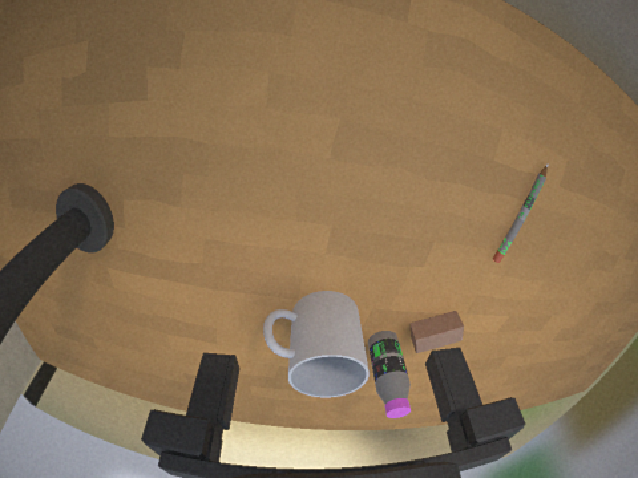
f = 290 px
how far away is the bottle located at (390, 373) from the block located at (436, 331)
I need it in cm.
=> 8.7cm
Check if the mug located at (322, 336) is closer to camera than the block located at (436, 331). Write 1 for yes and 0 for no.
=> 1
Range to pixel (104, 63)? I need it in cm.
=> 20.5cm
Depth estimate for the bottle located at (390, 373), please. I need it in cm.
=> 33.0cm
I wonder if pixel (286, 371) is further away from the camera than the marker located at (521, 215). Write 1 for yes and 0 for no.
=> 1
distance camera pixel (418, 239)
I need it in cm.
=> 32.0cm
